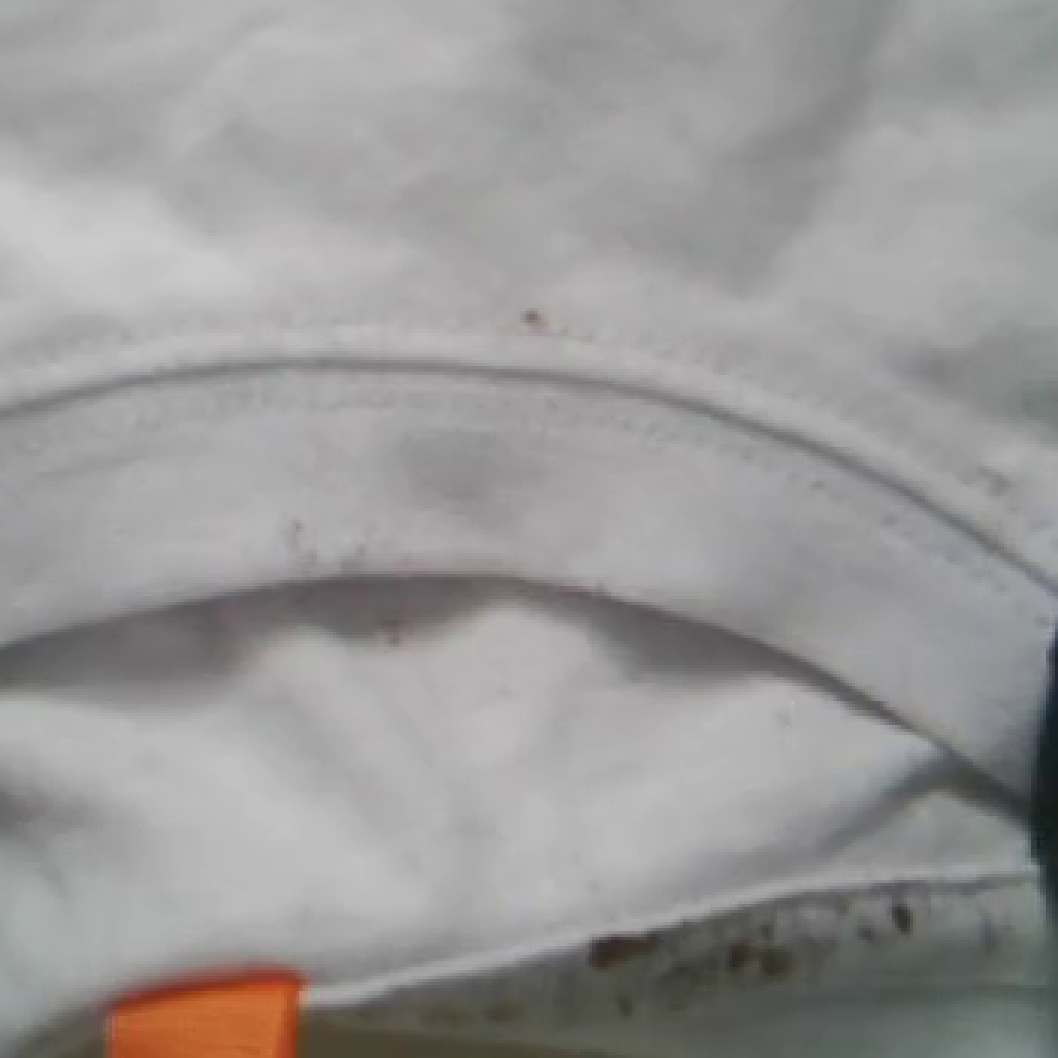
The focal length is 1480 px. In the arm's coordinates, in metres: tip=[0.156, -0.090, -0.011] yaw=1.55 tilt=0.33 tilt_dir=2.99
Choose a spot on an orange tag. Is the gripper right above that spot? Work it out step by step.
Orange tag: pixel (194, 1053)
Where the gripper would land: (452, 729)
Error right in the picture ≈ -0.020 m
Error up in the picture ≈ -0.021 m
Picture right, in the arm's axes = (cos(yaw), sin(yaw)) = (cos(1.55), sin(1.55)) = (0.021, 1.000)
Picture up, in the arm's axes = (-sin(yaw), cos(yaw)) = (-1.000, 0.021)
Move = error right · picture right + error up · picture up = -0.020 · (0.021, 1.000) + (-0.021) · (-1.000, 0.021) = (0.021, -0.020) m
New position = tip + move = (0.156, -0.090) + (0.021, -0.020) = (0.177, -0.110) m
Length of the move = √(0.021² + (-0.020)²) = 0.029 m
Lined up (within 0.02 m)? 0.029 ≥ 0.02, so no
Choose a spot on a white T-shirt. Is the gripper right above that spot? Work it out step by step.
White T-shirt: pixel (451, 288)
Where the gripper would land: (452, 729)
Error right in the picture ≈ 0.000 m
Error up in the picture ≈ 0.036 m
Picture right, in the arm's axes = (cos(yaw), sin(yaw)) = (cos(1.55), sin(1.55)) = (0.021, 1.000)
Picture up, in the arm's axes = (-sin(yaw), cos(yaw)) = (-1.000, 0.021)
Move = error right · picture right + error up · picture up = 0.000 · (0.021, 1.000) + 0.036 · (-1.000, 0.021) = (-0.036, 0.001) m
New position = tip + move = (0.156, -0.090) + (-0.036, 0.001) = (0.120, -0.089) m
Length of the move = √((-0.036)² + 0.001²) = 0.036 m
Lined up (within 0.02 m)? 0.036 ≥ 0.02, so no
